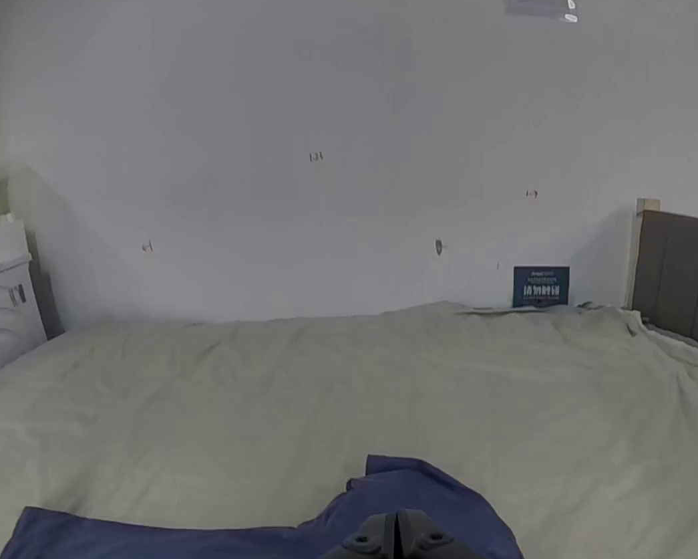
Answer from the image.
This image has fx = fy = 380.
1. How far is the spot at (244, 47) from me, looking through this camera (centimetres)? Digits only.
104.5
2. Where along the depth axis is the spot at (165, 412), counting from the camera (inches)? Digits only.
24.1
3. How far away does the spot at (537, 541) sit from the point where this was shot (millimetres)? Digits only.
280
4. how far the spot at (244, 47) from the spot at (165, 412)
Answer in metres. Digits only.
1.047
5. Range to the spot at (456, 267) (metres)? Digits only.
1.081
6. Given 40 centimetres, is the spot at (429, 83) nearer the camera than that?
no
